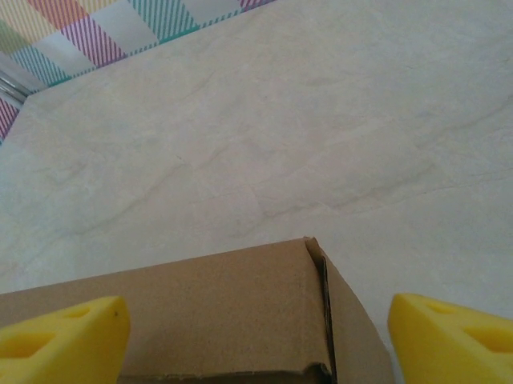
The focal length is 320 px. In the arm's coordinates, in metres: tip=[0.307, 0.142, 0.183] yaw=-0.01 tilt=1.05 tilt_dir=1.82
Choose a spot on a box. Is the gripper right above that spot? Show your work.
Box: at (208, 312)
Where the gripper would land: (260, 312)
Error right in the picture ≈ -0.019 m
Error up in the picture ≈ 0.002 m
Picture right, in the arm's axes = (cos(yaw), sin(yaw)) = (cos(-0.01), sin(-0.01)) = (1.000, -0.010)
Picture up, in the arm's axes = (-sin(yaw), cos(yaw)) = (0.010, 1.000)
Move = error right × picture right + error up × picture up = -0.019 × (1.000, -0.010) + 0.002 × (0.010, 1.000) = (-0.019, 0.002) m
Target = tip + move = (0.307, 0.142) + (-0.019, 0.002) = (0.288, 0.144) m
Length of the move = √((-0.019)² + 0.002²) = 0.019 m
Lined up (within 0.02 m)? 0.019 < 0.02, so yes
